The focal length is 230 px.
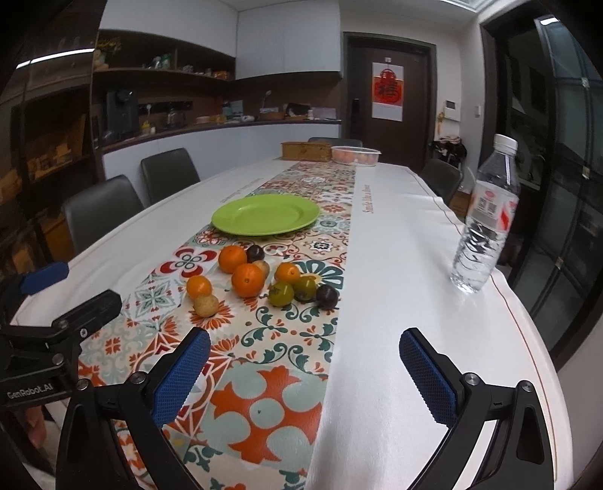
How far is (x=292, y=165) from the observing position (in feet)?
3.388

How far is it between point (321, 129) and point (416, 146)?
1.106 metres

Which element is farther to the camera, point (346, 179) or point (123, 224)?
point (346, 179)

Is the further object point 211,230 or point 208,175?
point 208,175

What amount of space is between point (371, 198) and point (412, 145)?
2115 mm

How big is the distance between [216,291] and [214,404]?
0.510 ft

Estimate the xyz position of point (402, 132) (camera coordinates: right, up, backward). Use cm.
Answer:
(106.0, 137.8, -209.9)

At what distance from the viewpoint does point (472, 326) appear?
22.6cm

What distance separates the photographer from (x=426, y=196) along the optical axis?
0.675m

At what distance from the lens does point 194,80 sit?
1.429m

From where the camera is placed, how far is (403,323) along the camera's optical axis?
240mm

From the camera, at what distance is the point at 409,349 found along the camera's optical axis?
0.098 m

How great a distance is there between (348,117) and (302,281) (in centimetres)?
242.0

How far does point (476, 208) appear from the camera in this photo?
232 mm

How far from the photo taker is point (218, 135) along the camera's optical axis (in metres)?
1.566

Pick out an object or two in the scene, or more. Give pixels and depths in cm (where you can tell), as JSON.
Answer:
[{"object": "water bottle", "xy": [484, 222]}, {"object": "bench", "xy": [411, 270], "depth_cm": 32.6}, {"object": "patterned runner", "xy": [260, 411], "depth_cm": 15.7}]

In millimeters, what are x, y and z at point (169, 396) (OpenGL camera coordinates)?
(-51, -51, -65)

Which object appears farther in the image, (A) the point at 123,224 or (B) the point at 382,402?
(A) the point at 123,224
